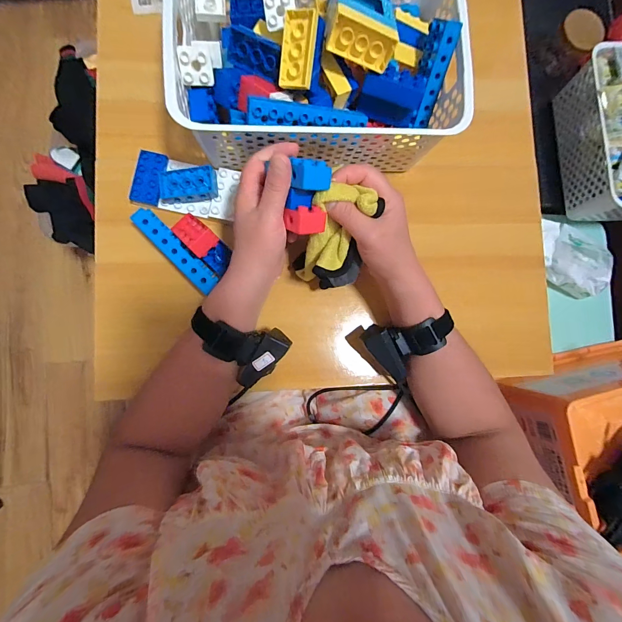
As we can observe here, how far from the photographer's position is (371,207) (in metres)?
0.309

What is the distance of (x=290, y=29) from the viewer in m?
0.329

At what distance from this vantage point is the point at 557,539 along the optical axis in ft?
0.822

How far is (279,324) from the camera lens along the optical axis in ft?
2.366

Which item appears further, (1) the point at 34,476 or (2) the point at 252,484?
(1) the point at 34,476

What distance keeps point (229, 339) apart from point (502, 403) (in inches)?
12.66

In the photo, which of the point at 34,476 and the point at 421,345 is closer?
the point at 421,345

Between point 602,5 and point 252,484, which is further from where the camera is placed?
point 602,5

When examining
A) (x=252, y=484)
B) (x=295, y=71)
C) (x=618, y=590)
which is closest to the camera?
(x=618, y=590)

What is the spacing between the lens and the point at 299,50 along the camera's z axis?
331 mm

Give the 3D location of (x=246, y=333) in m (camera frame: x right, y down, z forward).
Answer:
(-0.069, 0.024, 0.352)

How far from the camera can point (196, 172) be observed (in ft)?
1.277

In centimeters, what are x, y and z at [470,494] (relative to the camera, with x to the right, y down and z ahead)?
(14.6, 16.8, 30.1)

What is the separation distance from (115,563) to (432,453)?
0.923ft

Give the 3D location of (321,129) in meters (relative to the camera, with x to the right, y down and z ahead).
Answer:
(0.011, -0.190, 0.346)

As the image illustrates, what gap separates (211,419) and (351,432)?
18.4cm

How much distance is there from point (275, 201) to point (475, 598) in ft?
1.078

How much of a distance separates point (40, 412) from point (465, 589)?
1004mm

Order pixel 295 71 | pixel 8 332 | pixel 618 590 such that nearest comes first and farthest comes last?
pixel 618 590, pixel 295 71, pixel 8 332

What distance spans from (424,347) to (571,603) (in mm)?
217

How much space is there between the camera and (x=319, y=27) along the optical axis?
12.89 inches

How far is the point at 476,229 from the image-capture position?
18.10 inches

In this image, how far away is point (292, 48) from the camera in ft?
1.090
